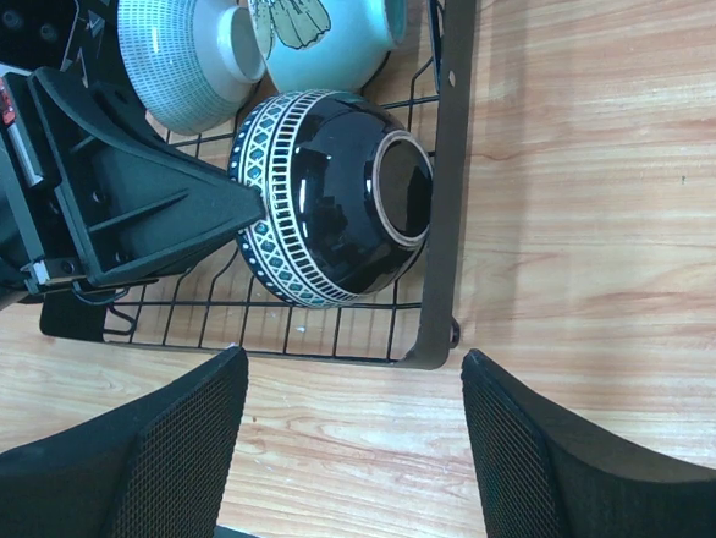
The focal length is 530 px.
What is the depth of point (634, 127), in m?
0.286
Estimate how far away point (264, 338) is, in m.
0.369
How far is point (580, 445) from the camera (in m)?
0.080
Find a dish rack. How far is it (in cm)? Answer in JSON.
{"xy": [208, 311], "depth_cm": 39.8}
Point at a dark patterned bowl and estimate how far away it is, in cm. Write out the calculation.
Location: (326, 153)
Opposite edges: (320, 90), (346, 304)
Size in pixels = sqrt((346 - 320)^2 + (304 - 90)^2) = 216 px
Physical size ≈ 9.9 cm
Distance from the camera = focal length * physical size / size in pixels = 530 * 9.9 / 216 = 24.3 cm
